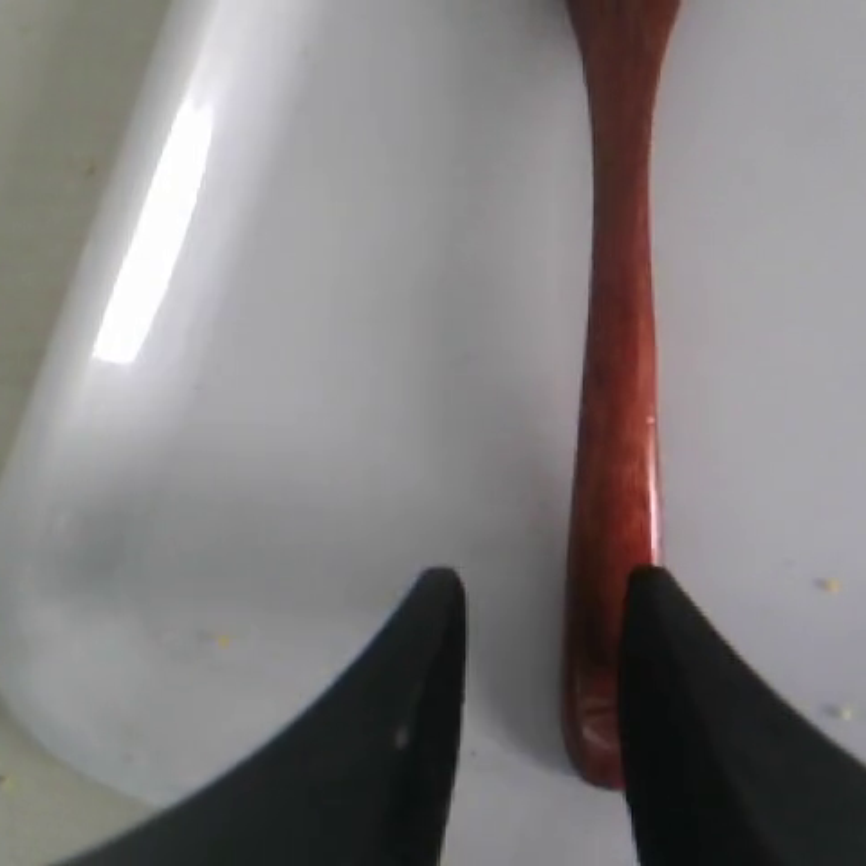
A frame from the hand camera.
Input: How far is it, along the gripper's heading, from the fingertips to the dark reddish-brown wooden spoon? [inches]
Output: 2
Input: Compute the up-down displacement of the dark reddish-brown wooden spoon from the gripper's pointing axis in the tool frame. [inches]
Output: 3 up
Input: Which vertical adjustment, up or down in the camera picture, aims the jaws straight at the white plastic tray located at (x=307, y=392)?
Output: up
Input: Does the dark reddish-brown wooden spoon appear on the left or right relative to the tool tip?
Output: right
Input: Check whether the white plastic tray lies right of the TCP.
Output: No.
